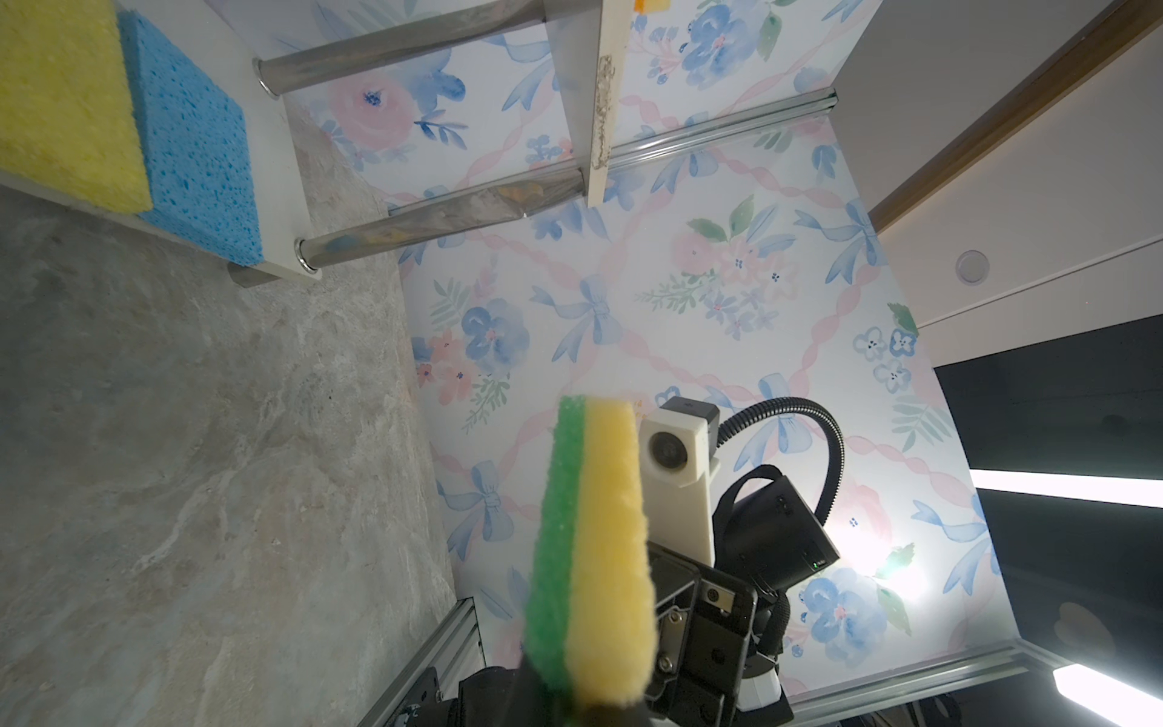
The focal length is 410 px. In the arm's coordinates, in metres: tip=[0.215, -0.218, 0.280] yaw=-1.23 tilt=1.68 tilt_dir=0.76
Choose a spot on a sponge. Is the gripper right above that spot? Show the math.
Sponge: at (191, 122)
Going straight down, the gripper lands: left of the picture
Offset right in the picture ≈ -0.256 m (measured in the arm's xy plane; from this camera angle, the point appears right of the landing spot)
Offset up in the picture ≈ 0.180 m
Picture right, in the arm's axes = (cos(yaw), sin(yaw)) = (cos(-1.23), sin(-1.23)) = (0.334, -0.942)
Picture up, in the arm's axes = (-sin(yaw), cos(yaw)) = (0.942, 0.334)
Move = offset right · picture right + offset up · picture up = -0.256 · (0.334, -0.942) + 0.180 · (0.942, 0.334) = (0.084, 0.301) m
Goal = tip + move = (0.215, -0.218) + (0.084, 0.301) = (0.299, 0.083) m
Distance to move = √(0.084² + 0.301²) = 0.313 m
Lined up (within 0.02 m)? 0.313 ≥ 0.02, so no
